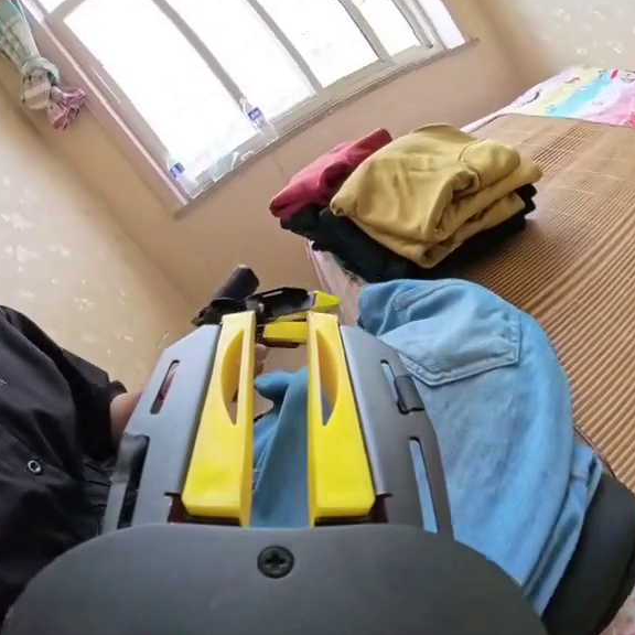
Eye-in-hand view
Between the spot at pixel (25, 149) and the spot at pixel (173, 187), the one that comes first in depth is the spot at pixel (25, 149).
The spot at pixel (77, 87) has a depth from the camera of 0.86m.
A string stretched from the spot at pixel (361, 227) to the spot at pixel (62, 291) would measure 0.85m.
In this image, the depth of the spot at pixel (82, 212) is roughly 0.98m.
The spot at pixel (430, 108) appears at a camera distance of 1.31m.
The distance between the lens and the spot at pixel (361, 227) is 0.49m.
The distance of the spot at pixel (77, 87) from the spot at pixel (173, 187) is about 0.69m.
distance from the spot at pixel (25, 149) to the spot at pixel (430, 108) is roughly 1.83m
